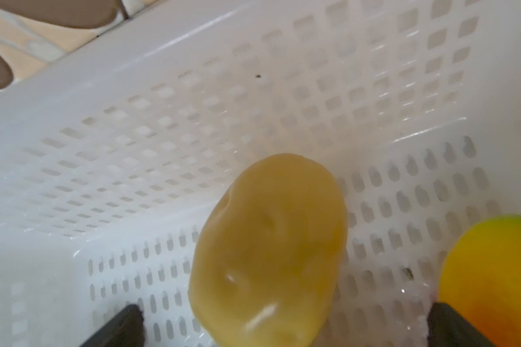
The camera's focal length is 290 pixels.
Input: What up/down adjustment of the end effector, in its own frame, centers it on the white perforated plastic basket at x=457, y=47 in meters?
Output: 0.071 up
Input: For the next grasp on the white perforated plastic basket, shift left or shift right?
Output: right
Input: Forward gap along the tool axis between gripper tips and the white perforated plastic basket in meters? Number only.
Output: 0.056
